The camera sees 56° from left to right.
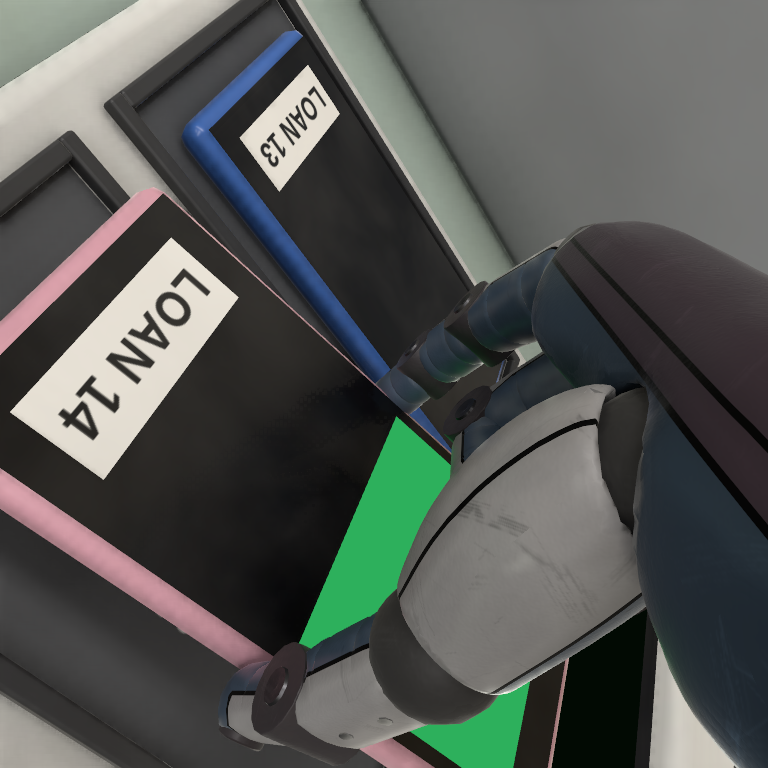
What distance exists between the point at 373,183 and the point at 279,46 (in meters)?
0.052

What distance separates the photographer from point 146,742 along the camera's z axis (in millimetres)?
153

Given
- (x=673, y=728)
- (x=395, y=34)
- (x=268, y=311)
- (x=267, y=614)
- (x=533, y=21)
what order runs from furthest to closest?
(x=395, y=34) → (x=533, y=21) → (x=673, y=728) → (x=268, y=311) → (x=267, y=614)

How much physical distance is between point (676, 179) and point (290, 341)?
270 mm

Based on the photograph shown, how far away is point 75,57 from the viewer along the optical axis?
177 mm

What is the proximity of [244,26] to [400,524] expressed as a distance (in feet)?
0.539

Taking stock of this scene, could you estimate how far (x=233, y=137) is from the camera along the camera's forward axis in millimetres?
198

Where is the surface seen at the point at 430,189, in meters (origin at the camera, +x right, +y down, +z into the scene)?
(0.023, -0.097, 0.363)

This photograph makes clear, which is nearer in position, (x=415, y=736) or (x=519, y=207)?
(x=415, y=736)

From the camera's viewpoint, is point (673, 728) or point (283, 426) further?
point (673, 728)

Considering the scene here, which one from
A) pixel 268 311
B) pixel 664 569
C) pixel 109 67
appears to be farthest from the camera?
pixel 109 67

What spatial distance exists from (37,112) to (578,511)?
0.152m

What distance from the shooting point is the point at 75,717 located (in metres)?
0.139

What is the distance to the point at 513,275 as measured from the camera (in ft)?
0.434

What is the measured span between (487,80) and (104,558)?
30.6 cm

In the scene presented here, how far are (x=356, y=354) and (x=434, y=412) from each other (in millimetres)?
38

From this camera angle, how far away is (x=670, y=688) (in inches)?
8.67

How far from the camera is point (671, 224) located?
0.372 m

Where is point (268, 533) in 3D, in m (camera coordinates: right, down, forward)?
(-0.022, 0.028, 0.138)

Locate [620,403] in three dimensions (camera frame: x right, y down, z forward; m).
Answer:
(0.026, 0.002, 0.079)

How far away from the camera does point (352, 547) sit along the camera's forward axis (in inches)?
5.89

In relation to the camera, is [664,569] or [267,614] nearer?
[664,569]

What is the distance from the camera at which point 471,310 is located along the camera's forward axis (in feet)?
0.480
